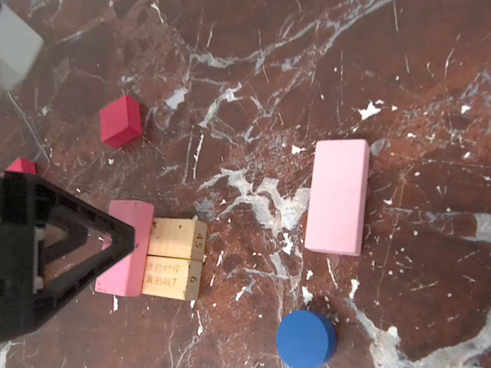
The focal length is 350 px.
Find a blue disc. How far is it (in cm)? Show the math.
Location: (305, 336)
Opposite edges: (277, 341), (335, 341)
Apparent size = 335 − 277 = 58 px
Real size ≈ 3.2 cm
Depth = focal length × real size ÷ apparent size = 350 × 3.2 ÷ 58 = 19.3 cm
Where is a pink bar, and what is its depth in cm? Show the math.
Location: (333, 234)
Opposite edges: (331, 252), (343, 140)
Apparent size = √((343 − 331)² + (252 − 140)²) = 113 px
Real size ≈ 6.1 cm
Depth = focal length × real size ÷ apparent size = 350 × 6.1 ÷ 113 = 18.9 cm
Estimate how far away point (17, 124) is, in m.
0.378
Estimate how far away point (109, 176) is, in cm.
30.2
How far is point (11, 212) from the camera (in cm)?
15.2
